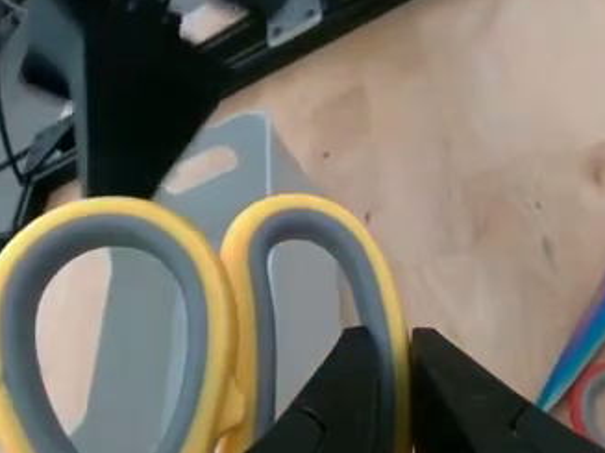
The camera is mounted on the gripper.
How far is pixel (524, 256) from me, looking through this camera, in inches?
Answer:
11.5
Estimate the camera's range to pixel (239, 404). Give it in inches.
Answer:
3.6
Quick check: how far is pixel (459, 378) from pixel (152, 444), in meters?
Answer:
0.301
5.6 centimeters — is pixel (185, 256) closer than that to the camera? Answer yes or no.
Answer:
no
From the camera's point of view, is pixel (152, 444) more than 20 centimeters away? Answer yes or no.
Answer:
yes
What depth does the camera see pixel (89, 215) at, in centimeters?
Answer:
9.9
